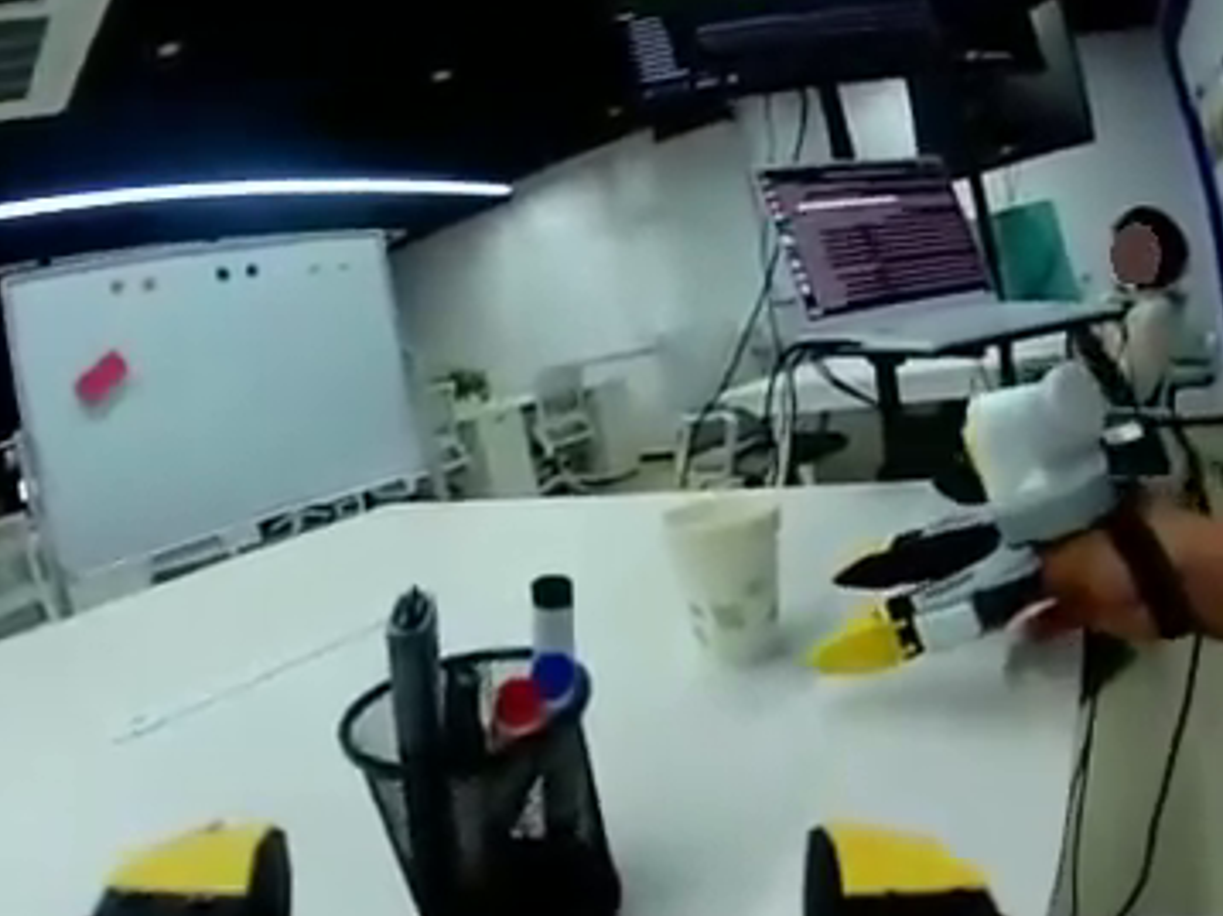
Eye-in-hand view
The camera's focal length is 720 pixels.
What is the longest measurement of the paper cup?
10.6 centimetres.
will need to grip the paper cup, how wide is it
6.0 centimetres.
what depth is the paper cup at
40.0 centimetres.
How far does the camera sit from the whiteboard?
133.3 centimetres.
